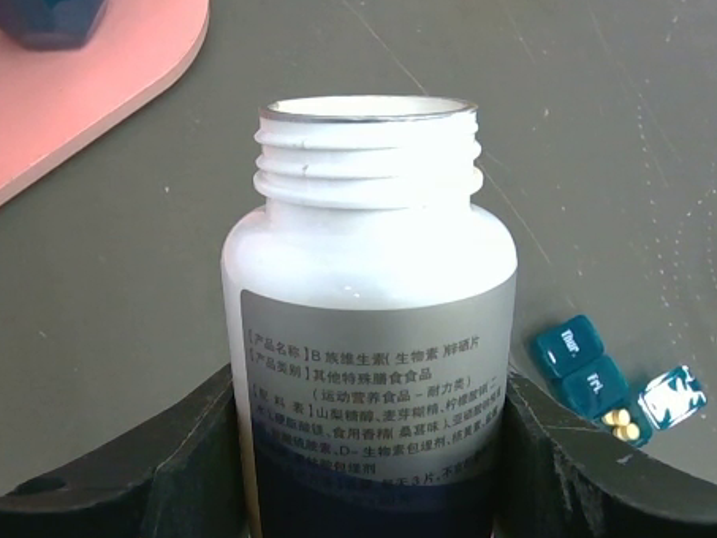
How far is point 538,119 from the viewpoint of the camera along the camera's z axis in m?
0.459

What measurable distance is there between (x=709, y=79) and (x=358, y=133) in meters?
0.523

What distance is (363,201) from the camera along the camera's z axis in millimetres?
91

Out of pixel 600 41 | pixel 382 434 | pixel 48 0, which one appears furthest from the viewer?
pixel 600 41

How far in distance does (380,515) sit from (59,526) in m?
0.063

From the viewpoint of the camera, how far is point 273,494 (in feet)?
0.357

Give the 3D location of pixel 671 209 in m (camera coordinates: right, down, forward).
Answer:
(0.232, -0.044, 0.454)

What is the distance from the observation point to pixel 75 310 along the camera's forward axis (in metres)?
0.356

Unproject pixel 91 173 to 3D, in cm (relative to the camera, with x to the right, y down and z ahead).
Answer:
(-16.5, -5.9, 38.4)

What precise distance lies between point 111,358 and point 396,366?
297 millimetres

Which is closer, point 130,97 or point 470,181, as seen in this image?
point 470,181

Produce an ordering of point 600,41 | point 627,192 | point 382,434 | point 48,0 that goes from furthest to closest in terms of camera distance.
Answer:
point 600,41, point 627,192, point 48,0, point 382,434

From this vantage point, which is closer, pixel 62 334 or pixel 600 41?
pixel 62 334

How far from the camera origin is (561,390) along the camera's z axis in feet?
1.226

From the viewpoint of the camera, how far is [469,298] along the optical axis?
0.095 metres

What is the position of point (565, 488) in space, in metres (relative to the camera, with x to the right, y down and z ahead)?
(0.028, 0.030, 0.082)

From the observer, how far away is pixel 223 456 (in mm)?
105

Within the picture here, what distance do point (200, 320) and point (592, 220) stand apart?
278 millimetres

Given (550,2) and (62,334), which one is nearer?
(62,334)

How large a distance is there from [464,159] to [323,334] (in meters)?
0.035

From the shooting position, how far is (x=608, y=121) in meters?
0.470

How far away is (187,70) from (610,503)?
412 mm

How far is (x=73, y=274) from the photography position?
0.362 metres
